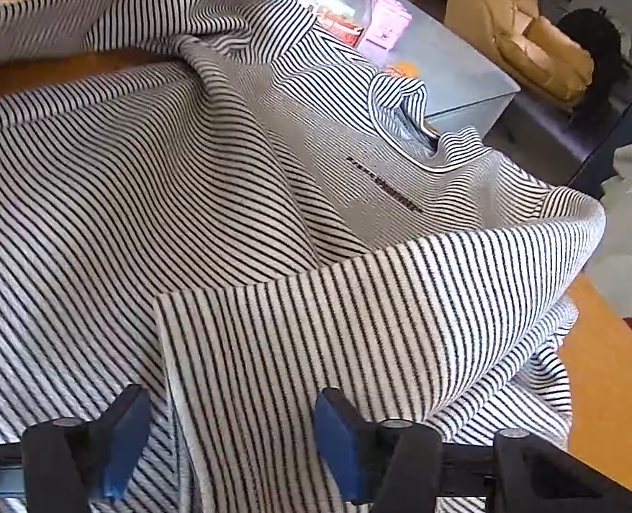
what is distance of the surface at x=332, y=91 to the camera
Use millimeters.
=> 369mm
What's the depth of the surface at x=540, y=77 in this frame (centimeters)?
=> 213.4cm
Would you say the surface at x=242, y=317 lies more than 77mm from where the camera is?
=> yep
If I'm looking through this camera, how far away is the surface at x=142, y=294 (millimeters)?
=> 188mm
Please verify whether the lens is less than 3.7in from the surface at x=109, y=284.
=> nope
